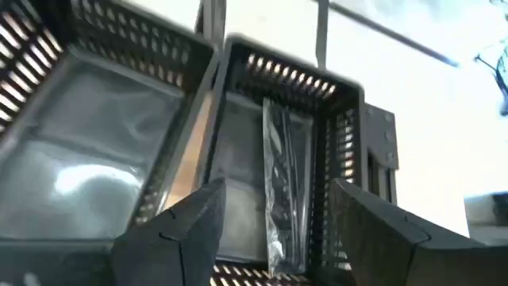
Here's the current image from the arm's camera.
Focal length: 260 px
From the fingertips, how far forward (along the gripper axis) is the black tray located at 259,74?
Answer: Looks like 0.109m.
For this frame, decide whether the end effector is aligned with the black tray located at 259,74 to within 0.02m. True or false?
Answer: false
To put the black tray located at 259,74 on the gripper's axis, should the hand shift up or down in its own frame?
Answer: Go up.
